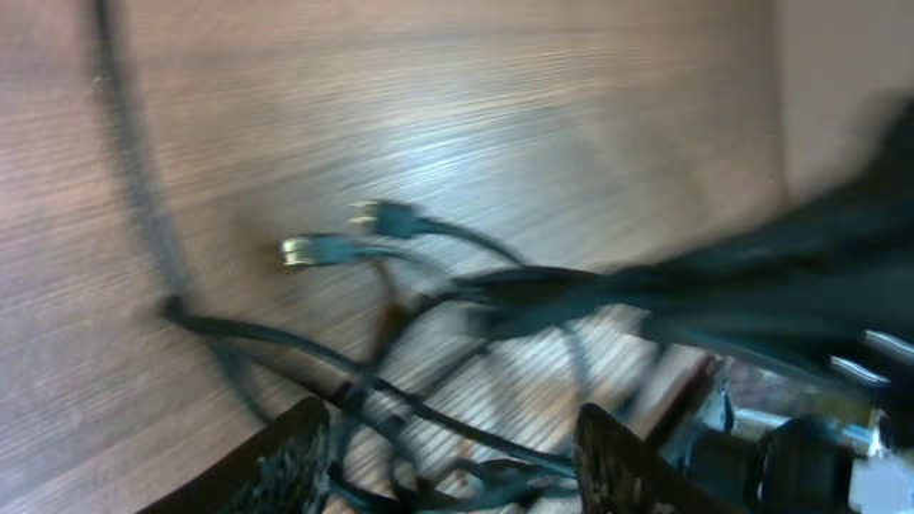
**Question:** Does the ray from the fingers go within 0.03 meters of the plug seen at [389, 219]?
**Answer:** nope

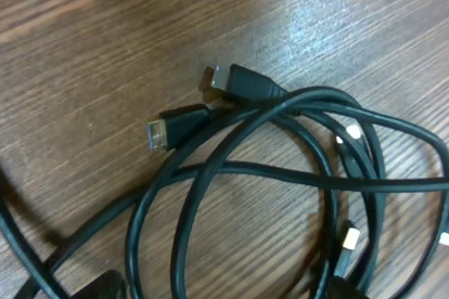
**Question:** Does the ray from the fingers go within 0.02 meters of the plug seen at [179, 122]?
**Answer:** nope

